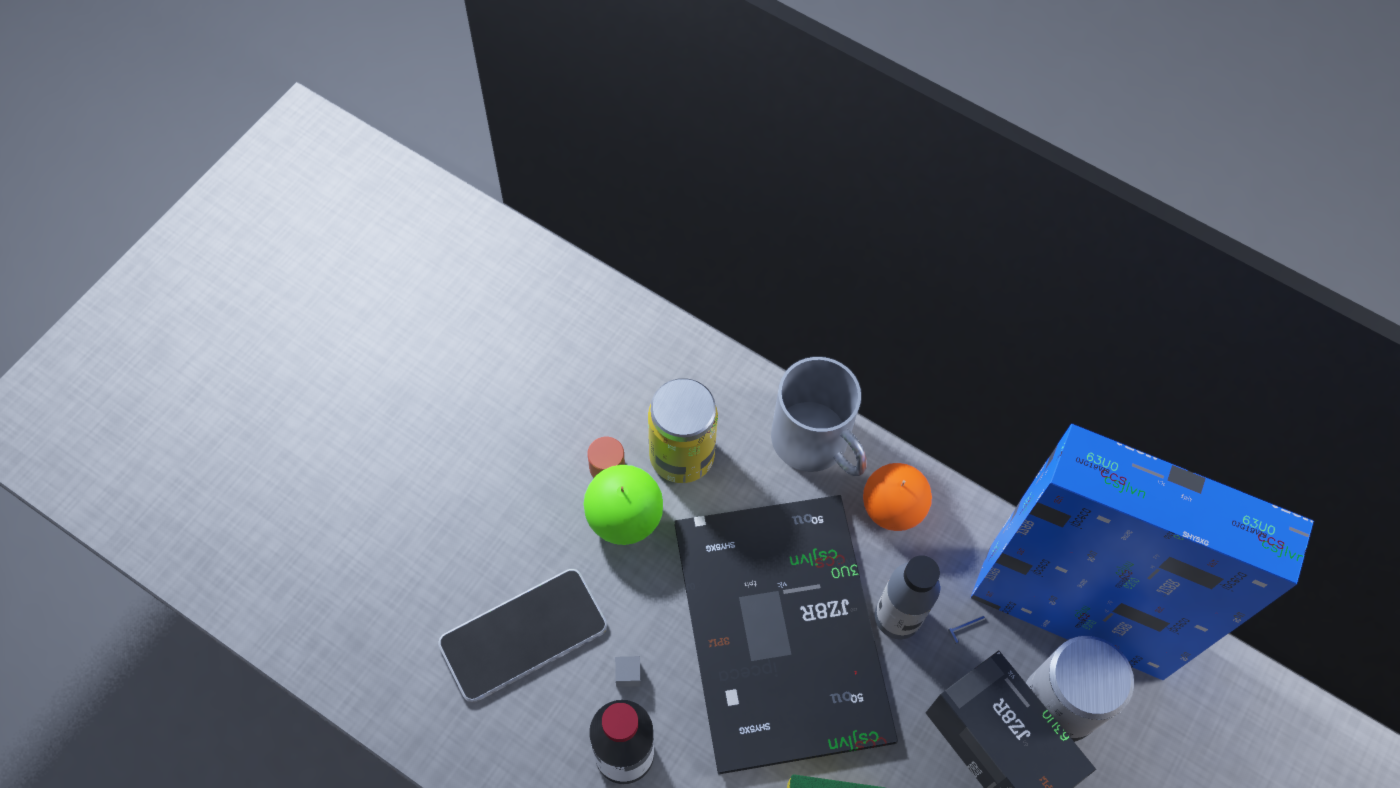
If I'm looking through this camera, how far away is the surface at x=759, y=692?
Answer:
I'd estimate 1.27m.
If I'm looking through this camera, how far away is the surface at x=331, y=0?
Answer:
I'd estimate 2.44m.
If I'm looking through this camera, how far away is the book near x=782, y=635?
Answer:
I'd estimate 1.29m.
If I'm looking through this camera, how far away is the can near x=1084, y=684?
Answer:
I'd estimate 1.18m.
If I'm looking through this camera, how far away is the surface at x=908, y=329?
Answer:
I'd estimate 1.82m.
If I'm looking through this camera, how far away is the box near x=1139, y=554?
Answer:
I'd estimate 1.09m.
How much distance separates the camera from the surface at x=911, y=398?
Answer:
About 1.97m from the camera.
